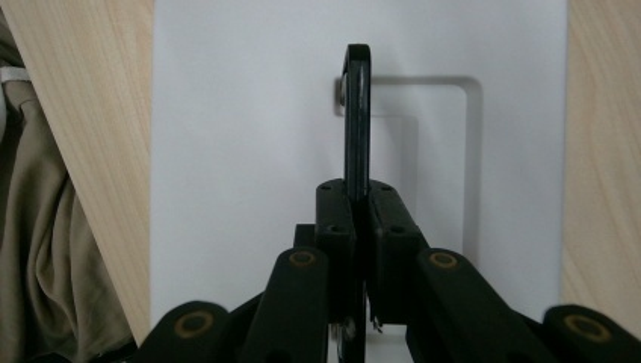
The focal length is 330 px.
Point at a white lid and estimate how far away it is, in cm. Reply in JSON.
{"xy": [250, 114], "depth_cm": 17.0}
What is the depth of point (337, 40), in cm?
16.5
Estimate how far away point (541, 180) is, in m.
0.158
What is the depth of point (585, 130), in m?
0.156
